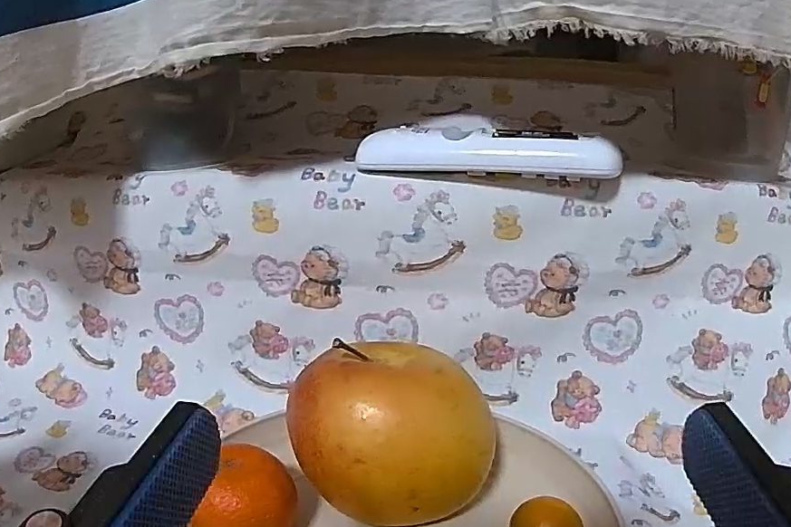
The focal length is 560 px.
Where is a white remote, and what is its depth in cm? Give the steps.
Pixel: (476, 146)
Edge pixels: (361, 141), (620, 150)
Size in pixels = √((620 − 361)² + (150 − 141)²) = 259 px
Real size ≈ 13.7 cm
Depth = focal length × real size / size in pixels = 560 × 13.7 / 259 = 29.6 cm
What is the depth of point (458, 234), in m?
0.30
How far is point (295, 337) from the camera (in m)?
0.32
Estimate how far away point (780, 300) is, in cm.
30.9
